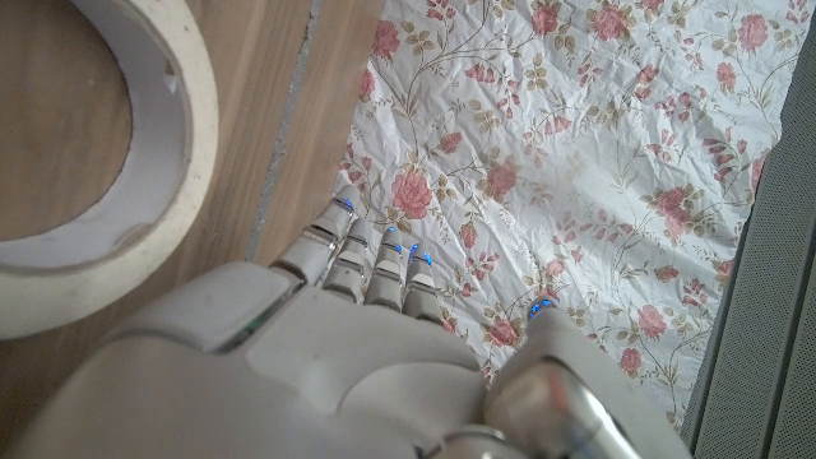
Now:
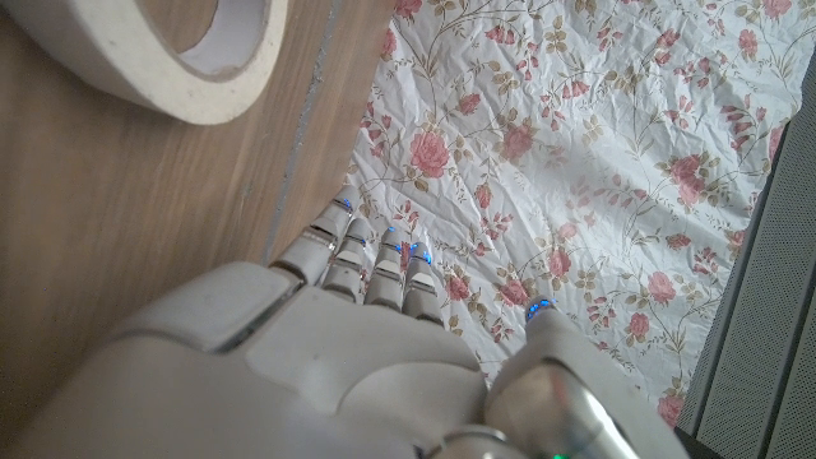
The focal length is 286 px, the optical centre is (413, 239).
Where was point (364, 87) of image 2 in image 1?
[341, 130]
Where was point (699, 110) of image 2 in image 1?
[681, 143]
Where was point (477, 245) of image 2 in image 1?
[463, 286]
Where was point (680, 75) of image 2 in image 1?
[661, 110]
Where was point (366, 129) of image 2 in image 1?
[346, 171]
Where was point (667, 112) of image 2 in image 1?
[650, 146]
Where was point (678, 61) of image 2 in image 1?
[659, 96]
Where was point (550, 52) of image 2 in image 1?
[530, 89]
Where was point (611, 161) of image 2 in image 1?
[596, 196]
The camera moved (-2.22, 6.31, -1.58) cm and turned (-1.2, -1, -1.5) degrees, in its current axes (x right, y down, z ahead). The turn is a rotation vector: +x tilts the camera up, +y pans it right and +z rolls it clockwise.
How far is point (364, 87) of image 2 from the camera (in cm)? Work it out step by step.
Same point in image 1: (341, 130)
Lens distortion: small, but non-square pixels can throw off triangulation
Estimated depth ≈ 48.0 cm
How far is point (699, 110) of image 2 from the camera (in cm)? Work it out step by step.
Same point in image 1: (681, 143)
Lens distortion: small, but non-square pixels can throw off triangulation
Estimated depth ≈ 56.1 cm
